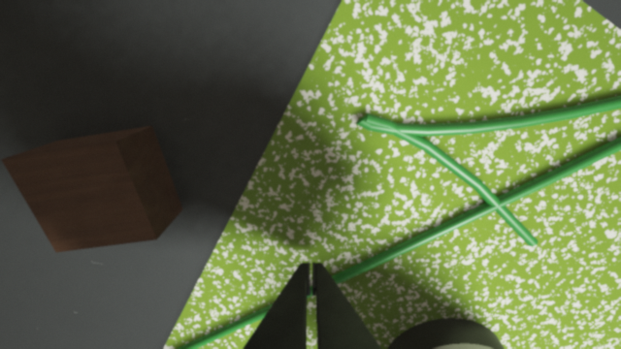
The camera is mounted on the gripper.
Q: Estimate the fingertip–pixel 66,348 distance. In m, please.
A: Distance is 0.161 m.
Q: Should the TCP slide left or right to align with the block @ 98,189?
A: Left for the block @ 98,189.
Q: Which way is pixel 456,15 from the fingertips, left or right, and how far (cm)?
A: Close to 5.1 cm right.
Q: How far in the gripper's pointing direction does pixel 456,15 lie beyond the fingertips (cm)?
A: Around 1.2 cm forward.
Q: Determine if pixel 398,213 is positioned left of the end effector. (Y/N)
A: N
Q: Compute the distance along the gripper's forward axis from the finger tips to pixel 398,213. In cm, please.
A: Around 1.0 cm to go.
